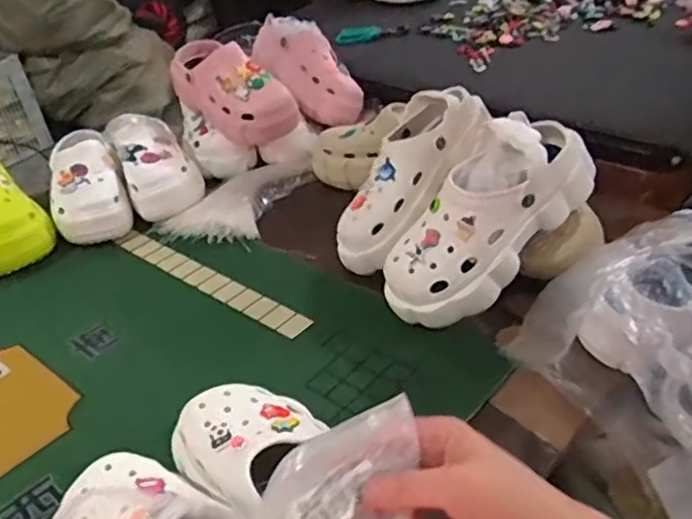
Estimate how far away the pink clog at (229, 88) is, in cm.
104.8
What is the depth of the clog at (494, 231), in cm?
70.4
